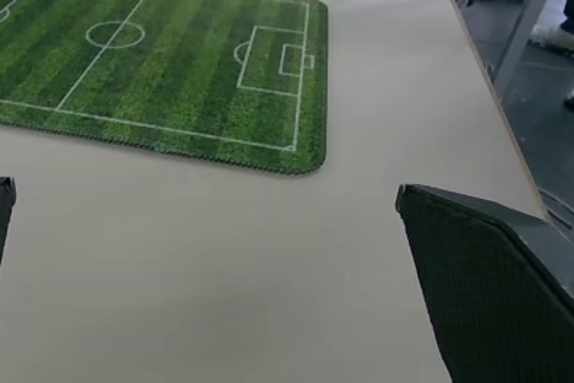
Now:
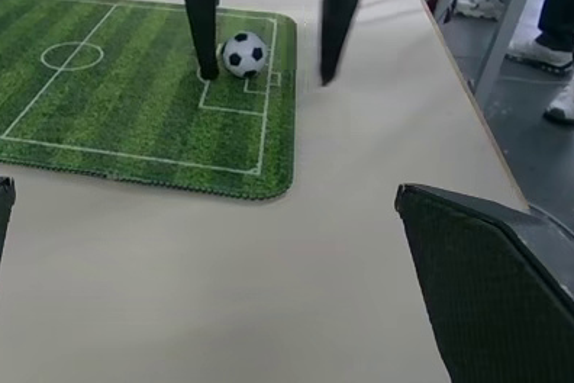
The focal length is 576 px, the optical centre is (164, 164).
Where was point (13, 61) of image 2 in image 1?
[60, 38]
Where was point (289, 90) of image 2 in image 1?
[321, 73]
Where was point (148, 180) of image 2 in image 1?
[193, 153]
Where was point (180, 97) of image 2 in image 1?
[219, 77]
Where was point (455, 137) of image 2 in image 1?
[478, 122]
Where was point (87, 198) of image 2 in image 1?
[137, 168]
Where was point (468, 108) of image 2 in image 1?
[491, 95]
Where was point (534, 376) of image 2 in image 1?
on the gripper
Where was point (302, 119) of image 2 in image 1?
[333, 101]
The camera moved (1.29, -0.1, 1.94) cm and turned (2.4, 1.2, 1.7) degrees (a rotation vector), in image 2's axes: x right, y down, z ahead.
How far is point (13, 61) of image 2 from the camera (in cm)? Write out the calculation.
Same point in image 1: (60, 38)
Lens distortion: small
Corrected for the turn = (60, 38) rotated by (-2.4, -1.2, -1.7) degrees = (45, 66)
Parallax in x = 45 - 13 = 32 px
Pixels from centre = 45 - 164 = -119 px
Depth = (focal length * move right - pixels from centre * move ahead) / parallax = (576 * 1.29 - (-119) * 1.94) / 32 = (743.04 - (-230.86)) / 32 = 973.9 / 32 = 30.4 cm
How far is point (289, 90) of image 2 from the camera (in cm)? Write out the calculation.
Same point in image 1: (321, 73)
Lens distortion: small
Corrected for the turn = (321, 73) rotated by (-2.4, -1.2, -1.7) degrees = (305, 94)
Parallax in x = 305 - 289 = 16 px
Pixels from centre = 305 - 164 = 141 px
Depth = (focal length * move right - pixels from centre * move ahead) / parallax = (576 * 1.29 - 141 * 1.94) / 16 = (743.04 - 273.54) / 16 = 469.5 / 16 = 29.3 cm
